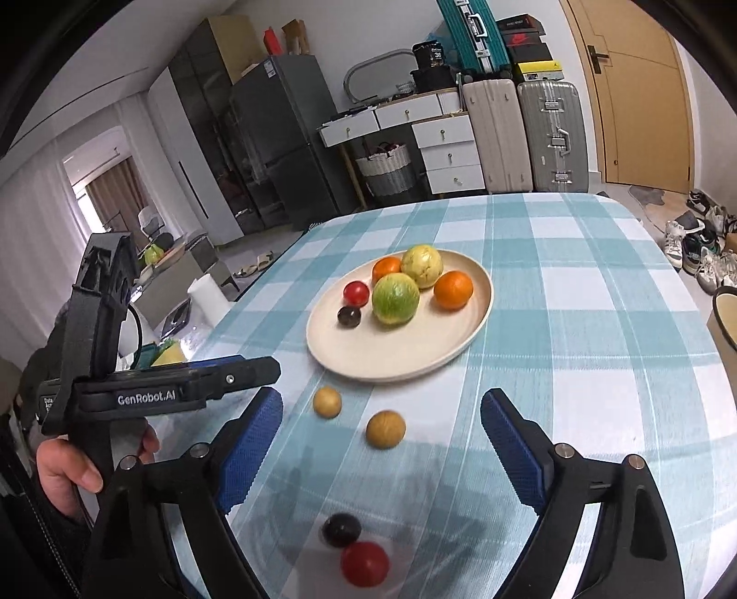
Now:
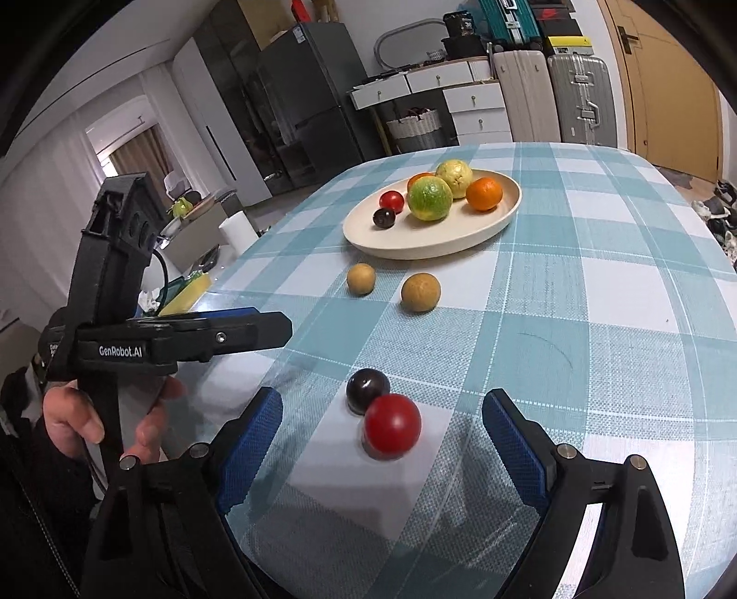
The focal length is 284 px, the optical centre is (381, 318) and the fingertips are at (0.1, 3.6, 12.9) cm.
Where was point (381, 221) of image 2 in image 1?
[345, 321]
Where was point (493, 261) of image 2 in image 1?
[460, 382]
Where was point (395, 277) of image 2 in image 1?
[362, 398]
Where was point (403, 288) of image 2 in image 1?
[368, 427]
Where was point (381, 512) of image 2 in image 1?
out of view
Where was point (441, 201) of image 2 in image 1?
[407, 306]
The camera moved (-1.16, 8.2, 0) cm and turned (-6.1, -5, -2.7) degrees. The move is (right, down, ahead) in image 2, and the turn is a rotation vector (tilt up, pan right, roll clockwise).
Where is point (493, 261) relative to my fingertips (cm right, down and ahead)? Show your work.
In image 1: (460, 382)
Lens distortion: too large to triangulate
Estimated depth ≈ 23.0 cm
Right of the camera ≈ 9.7 cm
Down from the camera ≈ -5.0 cm
Offset = (right, down, depth) - fingertips = (9.7, -5.0, 23.0) - (0.1, 3.6, 12.9) = (9.6, -8.6, 10.1) cm
Would closing now pinch that exact spot? no
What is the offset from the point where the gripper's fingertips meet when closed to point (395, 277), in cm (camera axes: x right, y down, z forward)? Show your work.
In image 1: (362, 398)
Lens distortion: small
Corrected for the turn = (362, 398) rotated by (6.1, 5, 2.7) degrees = (384, 366)
Disparity in y = 366 - 277 = 89 px
Pixels from centre = 366 - 318 = 48 px
Depth = (focal length * move down - pixels from centre * move ahead) / disparity = (284 * 8.2 - 48 * 0) / 89 = (2328.8 - 0) / 89 = 2328.8 / 89 = 26.2 cm
Right of the camera = (x - centre x) * depth / focal length = (395 - 381) * 26.2 / 284 = 1.3 cm
Down from the camera = (y - centre y) * depth / focal length = (277 - 318) * 26.2 / 284 = -3.8 cm
Offset = (right, down, depth) - fingertips = (1.3, -3.8, 26.2) - (0.1, 3.6, 12.9) = (1.2, -7.4, 13.3) cm
Would closing now pinch that exact spot? no
